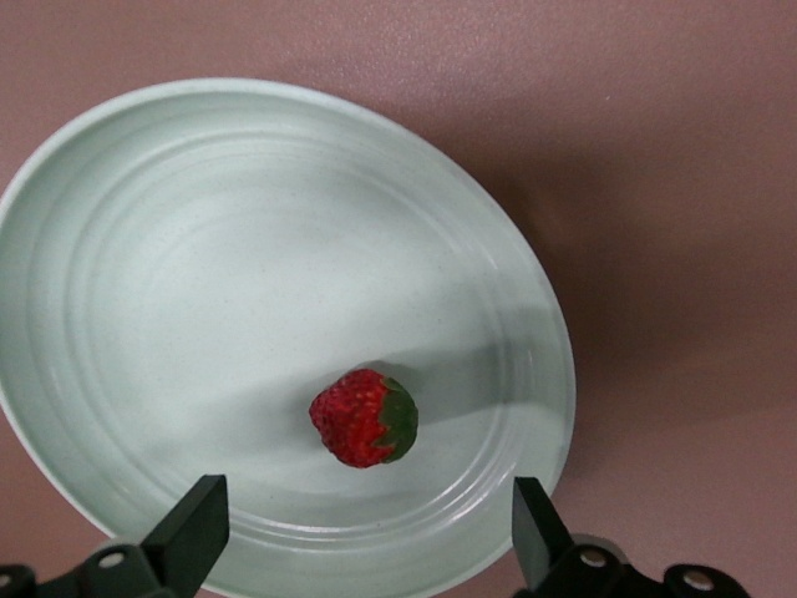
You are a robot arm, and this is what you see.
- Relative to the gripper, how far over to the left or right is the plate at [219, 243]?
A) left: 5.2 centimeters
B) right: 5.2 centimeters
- A
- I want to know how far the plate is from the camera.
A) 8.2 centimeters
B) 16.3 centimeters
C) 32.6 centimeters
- B
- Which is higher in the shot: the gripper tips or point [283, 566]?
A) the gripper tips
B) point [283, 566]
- A
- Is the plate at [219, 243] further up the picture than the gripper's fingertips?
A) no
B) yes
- B
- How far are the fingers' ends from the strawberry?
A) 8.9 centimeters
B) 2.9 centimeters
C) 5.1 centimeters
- B
